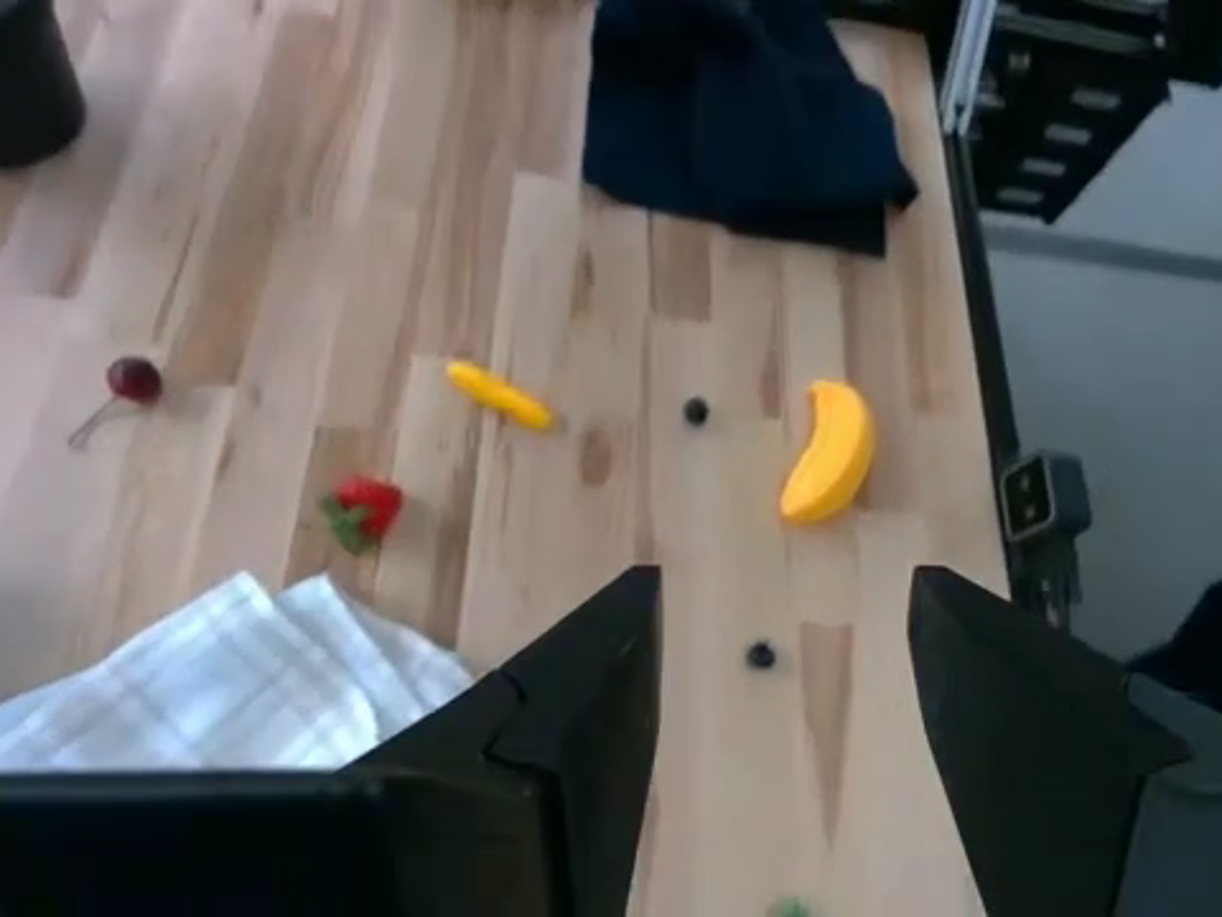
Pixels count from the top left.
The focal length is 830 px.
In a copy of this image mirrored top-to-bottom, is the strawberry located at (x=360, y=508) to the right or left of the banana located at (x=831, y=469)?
Left.

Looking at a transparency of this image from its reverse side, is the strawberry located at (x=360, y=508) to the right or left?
Right.

